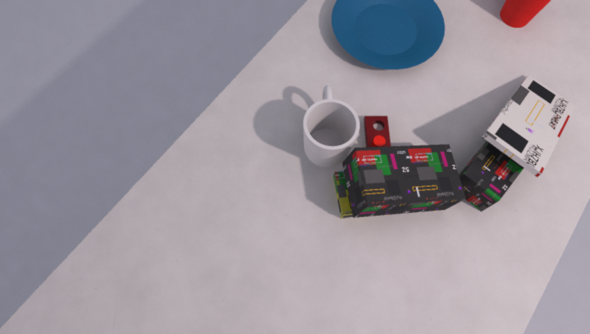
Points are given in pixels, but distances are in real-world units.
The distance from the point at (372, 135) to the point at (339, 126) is 51 mm.
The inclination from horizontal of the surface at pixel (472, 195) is 90°.
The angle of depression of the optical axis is 69°.
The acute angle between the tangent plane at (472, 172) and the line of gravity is 90°.
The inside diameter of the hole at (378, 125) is 17 mm.
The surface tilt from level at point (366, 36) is 0°.
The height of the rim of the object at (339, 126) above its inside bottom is 71 mm.
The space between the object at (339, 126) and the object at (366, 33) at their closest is 83 mm.
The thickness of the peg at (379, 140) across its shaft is 17 mm.
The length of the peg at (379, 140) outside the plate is 12 mm.
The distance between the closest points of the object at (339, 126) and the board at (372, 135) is 25 mm.
